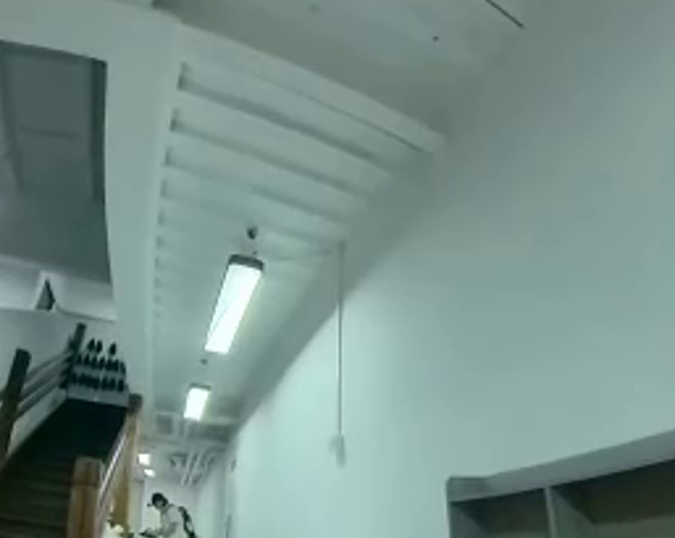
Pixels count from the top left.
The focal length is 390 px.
[request] Which has more distance from the camera: the surface at [421, 240] or the surface at [321, 248]?
[reply] surface at [321, 248]
[request] Along the viewing direction, how far away is the surface at [371, 64]? Measure in centimeters.
[reply] 166
[request] distance camera the surface at [164, 478]
Measure in centimeters.
[reply] 542
[request] depth from camera for the surface at [311, 410]
Measure in centimeters.
[reply] 228
[request] What is the distance between the camera and the surface at [361, 182]? Measure in centimeters.
[reply] 220
[request] So how far away from us is the surface at [305, 87] in this picture? Measure in centimeters.
[reply] 157
[request] How far does the surface at [361, 182] sit from the surface at [321, 248]? Measure in centimeters.
[reply] 57
